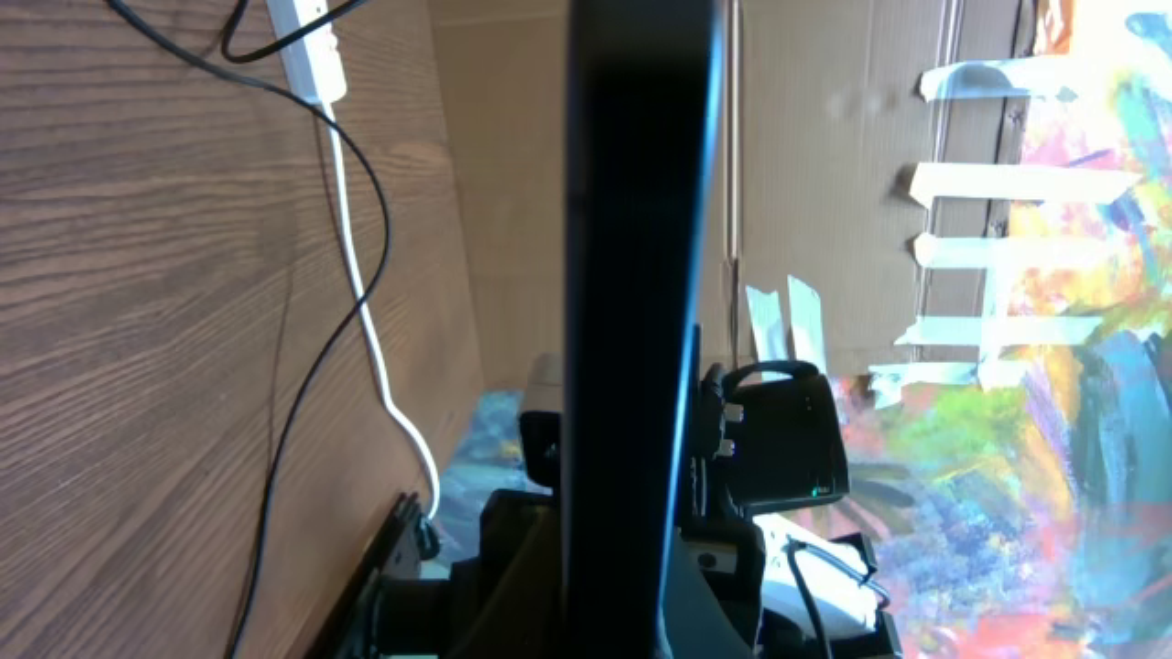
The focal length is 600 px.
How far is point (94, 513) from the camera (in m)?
0.294
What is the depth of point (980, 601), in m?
1.183
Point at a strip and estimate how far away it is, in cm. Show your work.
Location: (945, 180)
Endpoints: (911, 185), (1130, 185)
Size in pixels = 1130 - 911 = 219 px
Real size ~ 33.6 cm
Depth = focal length * real size / size in pixels = 600 * 33.6 / 219 = 92.1 cm
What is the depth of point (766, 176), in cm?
91.1
